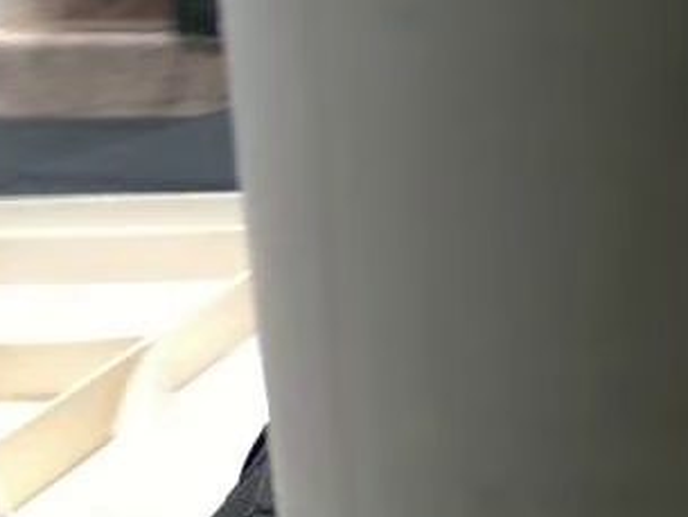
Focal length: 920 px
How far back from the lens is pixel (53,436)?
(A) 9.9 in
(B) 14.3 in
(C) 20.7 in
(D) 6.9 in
(B) 14.3 in
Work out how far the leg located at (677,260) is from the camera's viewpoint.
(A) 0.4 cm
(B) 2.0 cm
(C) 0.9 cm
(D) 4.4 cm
(D) 4.4 cm
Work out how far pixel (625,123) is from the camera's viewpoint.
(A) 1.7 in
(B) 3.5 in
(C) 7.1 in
(A) 1.7 in
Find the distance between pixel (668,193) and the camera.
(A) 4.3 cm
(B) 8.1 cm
(A) 4.3 cm
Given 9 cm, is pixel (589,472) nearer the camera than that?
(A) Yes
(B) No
(A) Yes
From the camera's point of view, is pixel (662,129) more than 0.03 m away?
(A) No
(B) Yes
(B) Yes
